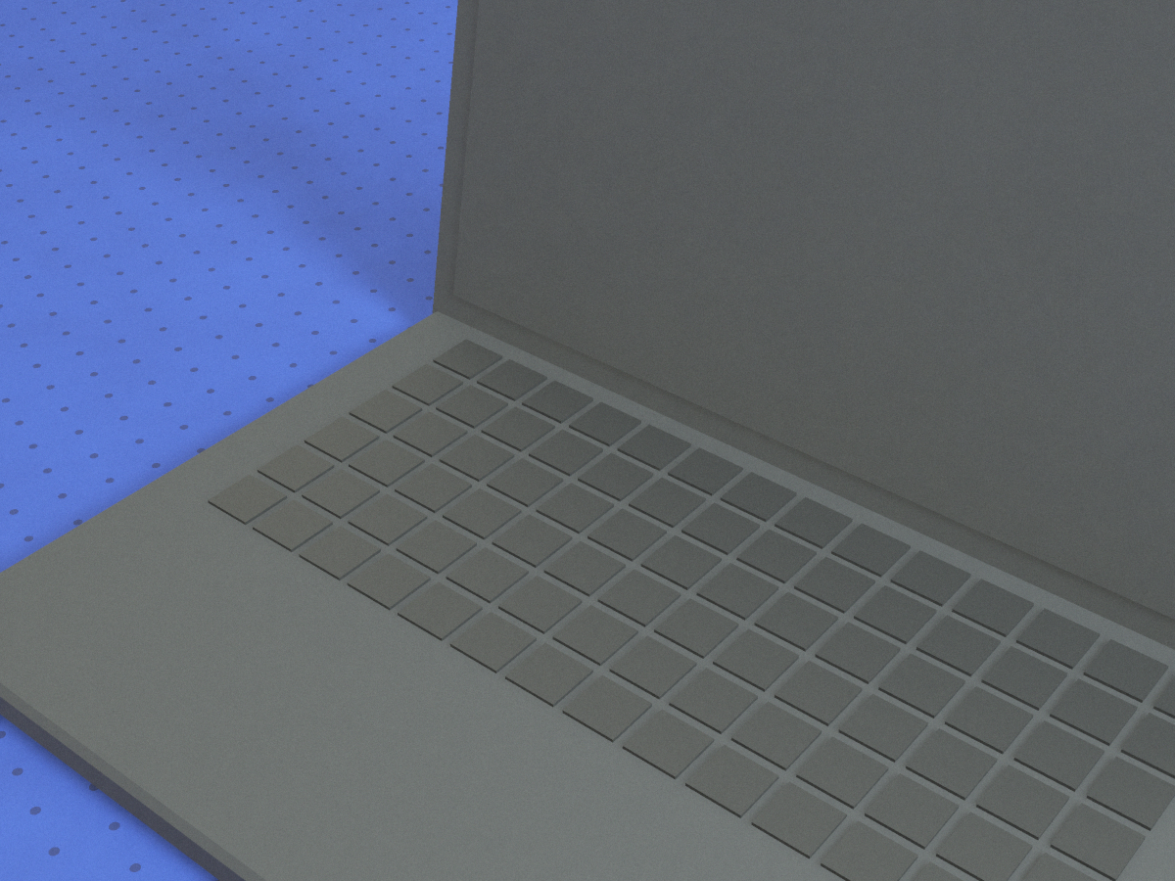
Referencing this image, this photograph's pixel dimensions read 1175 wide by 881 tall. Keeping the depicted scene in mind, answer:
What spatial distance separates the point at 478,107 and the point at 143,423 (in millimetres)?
147

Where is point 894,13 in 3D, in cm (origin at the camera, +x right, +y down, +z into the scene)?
(7.9, -11.0, 43.3)

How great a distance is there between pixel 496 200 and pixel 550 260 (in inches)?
1.07

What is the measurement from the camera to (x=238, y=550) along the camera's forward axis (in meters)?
0.470

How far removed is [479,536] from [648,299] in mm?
94

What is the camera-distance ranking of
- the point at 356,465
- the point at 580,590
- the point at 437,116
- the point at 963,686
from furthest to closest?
1. the point at 437,116
2. the point at 356,465
3. the point at 580,590
4. the point at 963,686

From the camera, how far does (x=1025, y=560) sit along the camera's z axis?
0.460m

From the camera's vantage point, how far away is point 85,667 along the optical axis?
43.3 cm

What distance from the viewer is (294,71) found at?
0.758 m

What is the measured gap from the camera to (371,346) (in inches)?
22.70

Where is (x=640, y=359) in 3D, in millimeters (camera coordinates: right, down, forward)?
(17, -25, 522)

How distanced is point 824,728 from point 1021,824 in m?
0.052

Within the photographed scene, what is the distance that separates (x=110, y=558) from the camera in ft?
1.533

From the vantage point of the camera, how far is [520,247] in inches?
21.22

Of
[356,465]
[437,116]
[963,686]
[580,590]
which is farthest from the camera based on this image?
[437,116]

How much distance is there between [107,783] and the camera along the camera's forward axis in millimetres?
407

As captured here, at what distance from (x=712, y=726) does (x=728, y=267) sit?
0.143m

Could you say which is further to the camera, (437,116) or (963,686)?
(437,116)

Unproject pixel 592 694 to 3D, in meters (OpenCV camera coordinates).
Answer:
(0.001, 0.064, 0.424)

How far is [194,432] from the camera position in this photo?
536 mm

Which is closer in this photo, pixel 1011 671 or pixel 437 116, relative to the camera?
pixel 1011 671

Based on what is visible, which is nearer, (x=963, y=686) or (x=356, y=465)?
(x=963, y=686)

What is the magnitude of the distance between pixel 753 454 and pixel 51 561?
20.5cm
